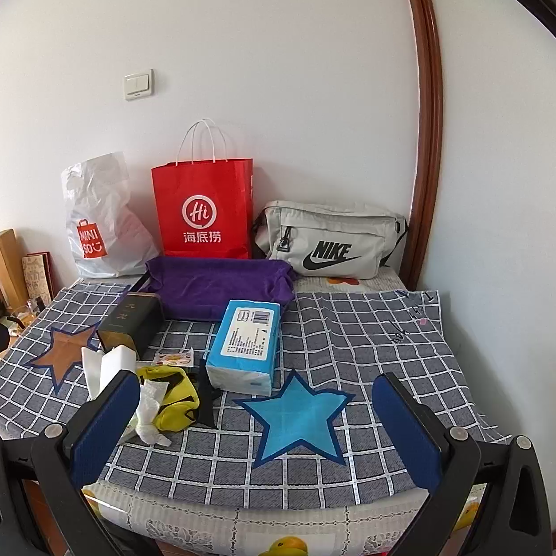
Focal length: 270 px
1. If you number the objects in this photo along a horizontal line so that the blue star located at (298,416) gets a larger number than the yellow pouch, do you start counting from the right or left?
left
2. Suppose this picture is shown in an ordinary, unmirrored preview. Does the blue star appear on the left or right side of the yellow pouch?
right
